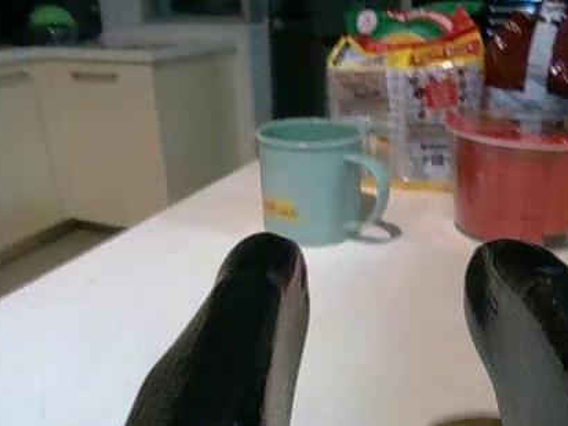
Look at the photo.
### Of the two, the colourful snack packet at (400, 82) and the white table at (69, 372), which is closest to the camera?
The white table.

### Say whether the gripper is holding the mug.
No, it isn't.

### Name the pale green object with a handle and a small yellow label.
A mug.

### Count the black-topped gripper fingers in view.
There are two gripper fingers.

